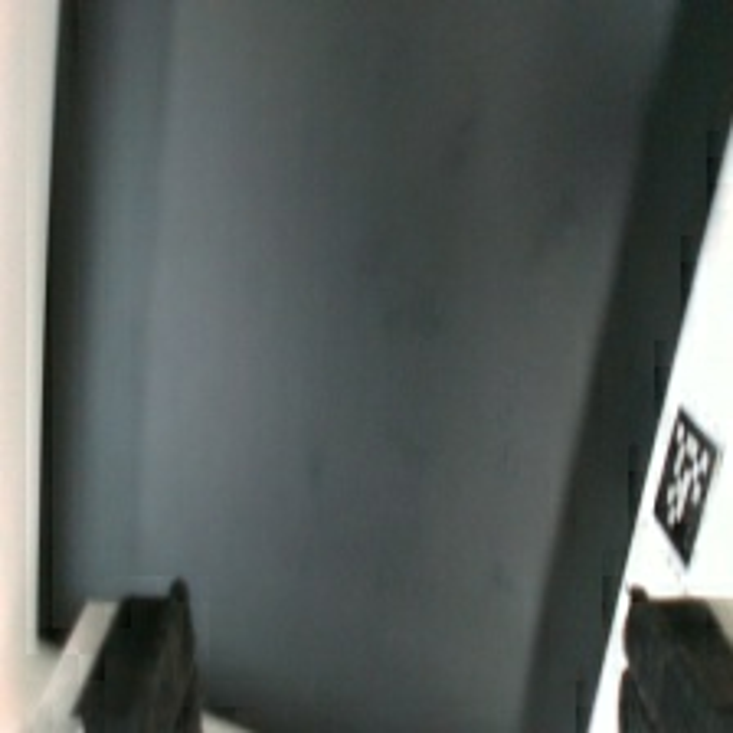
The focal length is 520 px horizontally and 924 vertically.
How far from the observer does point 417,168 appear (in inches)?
5.81

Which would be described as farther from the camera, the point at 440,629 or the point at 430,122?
the point at 440,629

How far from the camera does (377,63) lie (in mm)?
144

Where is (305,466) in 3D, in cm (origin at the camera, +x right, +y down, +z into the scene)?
(-2.1, 1.9, 16.4)

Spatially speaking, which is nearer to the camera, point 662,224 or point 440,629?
point 662,224

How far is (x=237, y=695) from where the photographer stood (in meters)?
0.178

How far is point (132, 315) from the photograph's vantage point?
16.1cm

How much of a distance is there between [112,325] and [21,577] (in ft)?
0.198

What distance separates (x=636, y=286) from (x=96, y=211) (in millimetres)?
159

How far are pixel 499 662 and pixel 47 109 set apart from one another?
0.552 ft

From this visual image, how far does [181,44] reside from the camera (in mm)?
148

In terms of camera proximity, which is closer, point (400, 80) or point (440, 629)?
point (400, 80)

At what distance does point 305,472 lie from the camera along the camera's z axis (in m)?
0.164

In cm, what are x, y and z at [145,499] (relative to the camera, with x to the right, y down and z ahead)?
(-7.4, 2.5, 16.9)

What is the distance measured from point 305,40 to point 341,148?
19mm

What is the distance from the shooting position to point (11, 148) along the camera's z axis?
0.151m

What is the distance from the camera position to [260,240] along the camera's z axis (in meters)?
0.154

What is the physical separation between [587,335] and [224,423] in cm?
11.1

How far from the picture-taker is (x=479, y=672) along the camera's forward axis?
0.556ft

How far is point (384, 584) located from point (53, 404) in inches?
4.38

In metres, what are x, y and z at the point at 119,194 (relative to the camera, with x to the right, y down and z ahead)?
(-0.076, -0.028, 0.155)
